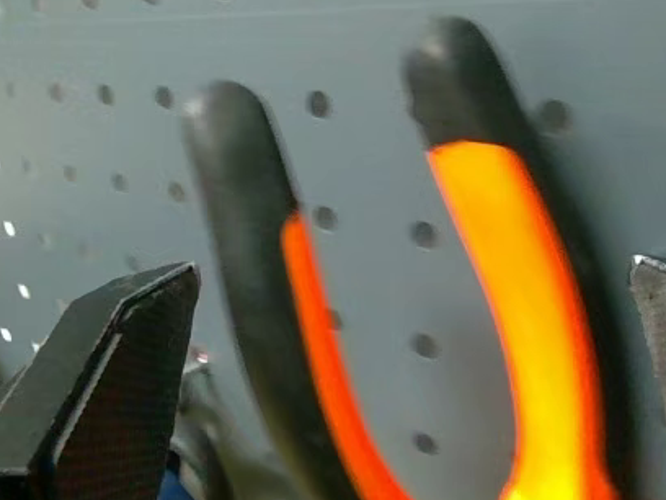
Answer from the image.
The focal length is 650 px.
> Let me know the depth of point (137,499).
About 0.075 m
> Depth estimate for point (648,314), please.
About 0.093 m
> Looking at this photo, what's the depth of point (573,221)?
About 0.109 m
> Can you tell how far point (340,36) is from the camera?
About 0.127 m
